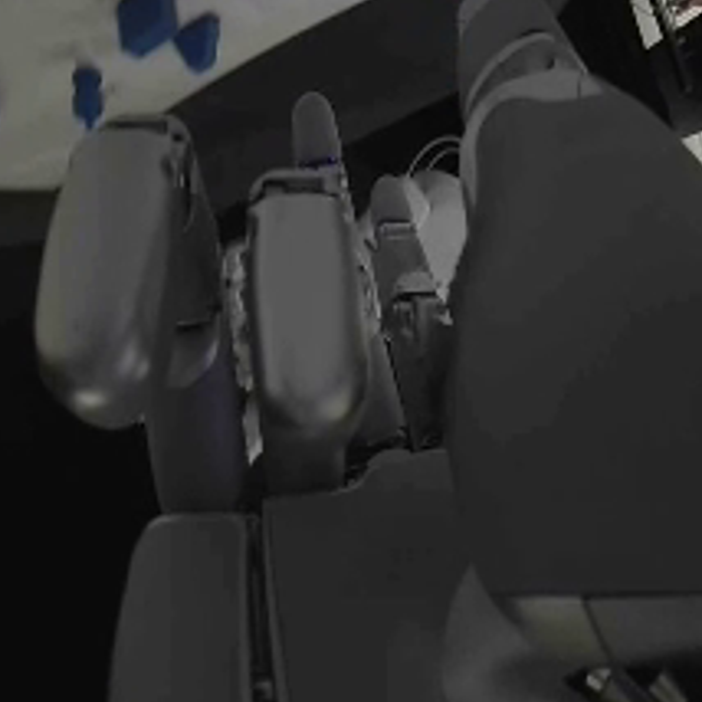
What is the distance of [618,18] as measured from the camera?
3.354ft

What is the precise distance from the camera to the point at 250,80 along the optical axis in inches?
11.22

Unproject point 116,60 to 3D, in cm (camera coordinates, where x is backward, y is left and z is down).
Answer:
(-18.5, 12.0, -9.9)

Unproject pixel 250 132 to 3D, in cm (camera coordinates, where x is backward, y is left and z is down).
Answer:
(-39.2, 9.9, -15.4)

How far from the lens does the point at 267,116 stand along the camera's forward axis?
372mm

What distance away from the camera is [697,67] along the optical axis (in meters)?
1.02

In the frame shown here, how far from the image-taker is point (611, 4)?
1.01 m

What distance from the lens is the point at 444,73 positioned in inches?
18.35

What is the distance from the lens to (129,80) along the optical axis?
21.0cm

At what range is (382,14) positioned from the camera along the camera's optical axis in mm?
262

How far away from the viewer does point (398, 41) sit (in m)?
0.32
